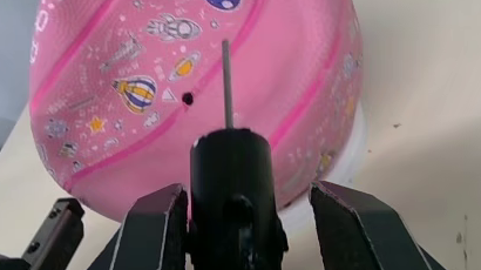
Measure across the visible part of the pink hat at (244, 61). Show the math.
Real size ≈ 15.8 cm
Edges: (31, 61), (360, 61)
Size in the image = 360 − 31 = 329 px
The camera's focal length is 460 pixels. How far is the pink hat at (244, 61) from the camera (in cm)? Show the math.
Distance from the camera = focal length × real size / size in the image = 460 × 15.8 / 329 = 22.1 cm
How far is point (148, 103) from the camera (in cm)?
22.8
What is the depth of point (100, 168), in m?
0.230
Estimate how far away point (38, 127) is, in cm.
23.5
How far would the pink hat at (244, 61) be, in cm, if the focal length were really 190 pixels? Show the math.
Distance from the camera = focal length × real size / size in the image = 190 × 15.8 / 329 = 9.1 cm
